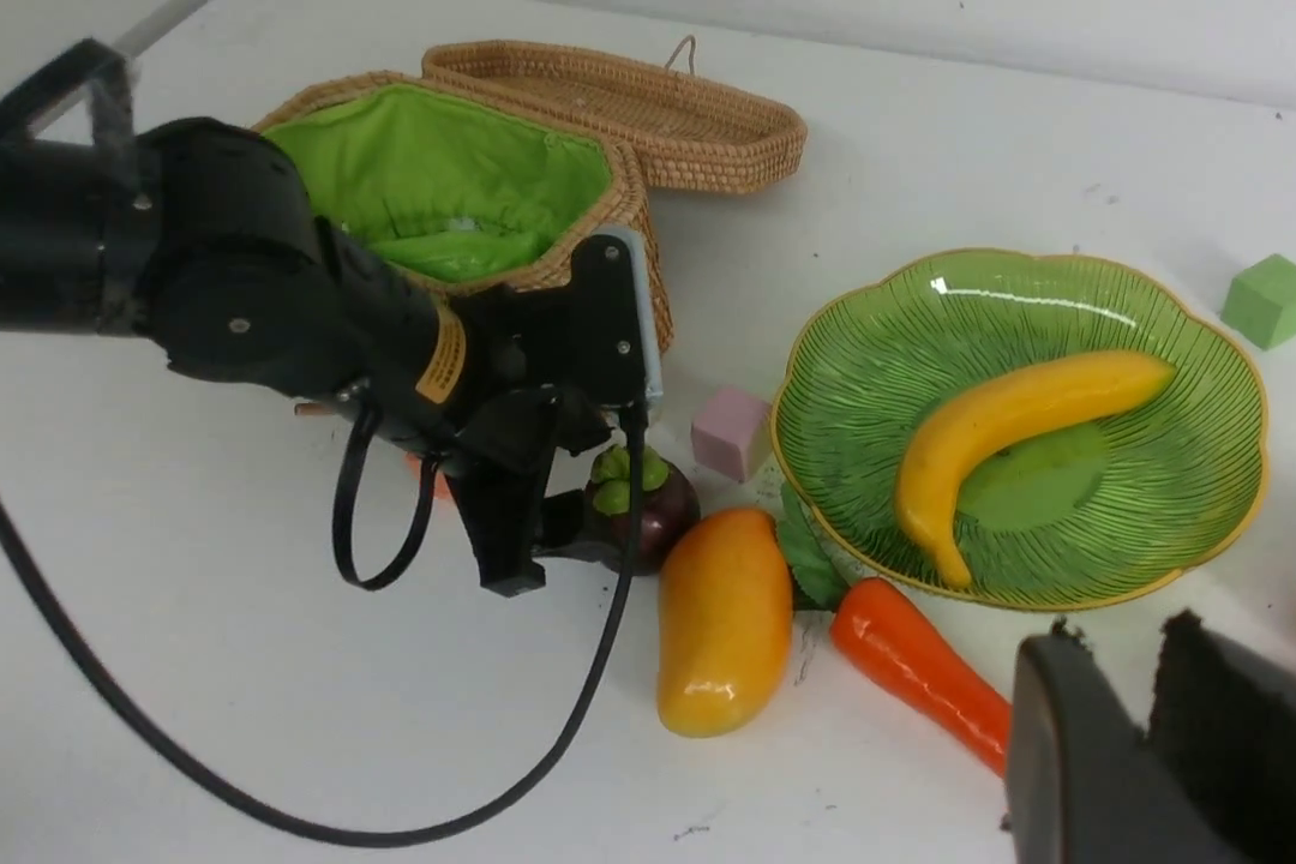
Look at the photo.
Query: The green plate located at (1119, 499) is where the carrot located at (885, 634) has to end up. Which way does it move, left or right?
Result: Right
Query: If the green cube located at (1273, 292) stays put, which way does the carrot go to reach it, right or left?
Result: Right
Query: In the robot's view, is the green plate located at (1119, 499) narrower than 20 inches?
Result: Yes
Query: Going by the photo, to move the banana to where the green cube located at (1273, 292) is, would you go right or left?
Result: Right
Query: in the photo, does the carrot have to go down or up to get to the green plate located at (1119, 499)?
Result: Up
Query: If the robot picked up the green cube located at (1273, 292), which way would it have to carry it in the image to reach the carrot, down or up?
Result: Down
Query: To land on the banana, should the carrot move up or down on screen?
Result: Up
